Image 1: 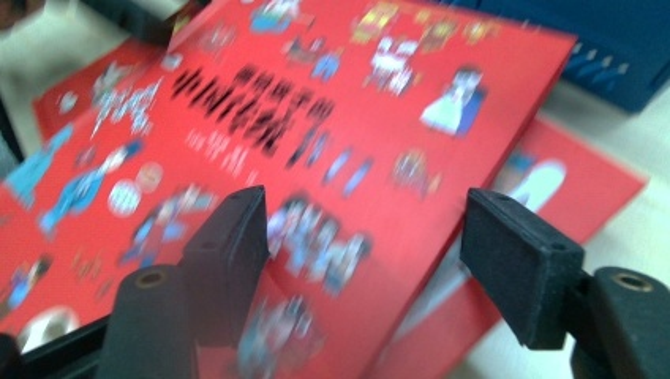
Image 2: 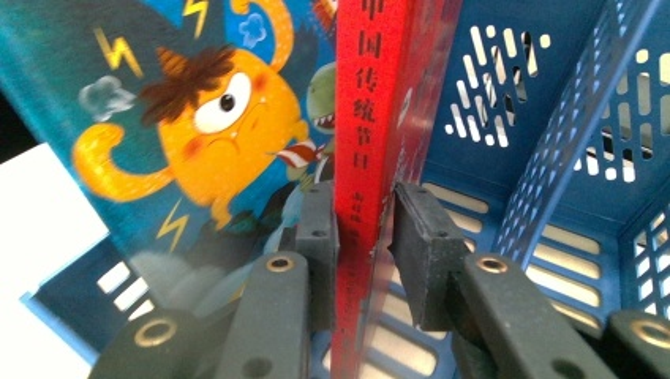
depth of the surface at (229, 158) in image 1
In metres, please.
around 0.12 m
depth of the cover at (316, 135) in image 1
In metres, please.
around 0.12 m
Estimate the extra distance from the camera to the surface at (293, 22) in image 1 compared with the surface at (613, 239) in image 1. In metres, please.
around 0.04 m
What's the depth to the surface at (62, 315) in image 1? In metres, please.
around 0.10 m
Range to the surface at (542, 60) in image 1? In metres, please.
around 0.11 m
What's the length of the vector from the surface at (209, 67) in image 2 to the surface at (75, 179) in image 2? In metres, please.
around 0.07 m
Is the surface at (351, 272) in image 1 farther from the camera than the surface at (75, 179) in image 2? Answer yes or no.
no
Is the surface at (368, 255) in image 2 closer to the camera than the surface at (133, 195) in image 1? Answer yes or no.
yes
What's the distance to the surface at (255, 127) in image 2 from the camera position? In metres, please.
around 0.18 m
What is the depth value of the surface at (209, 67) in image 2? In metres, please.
around 0.15 m
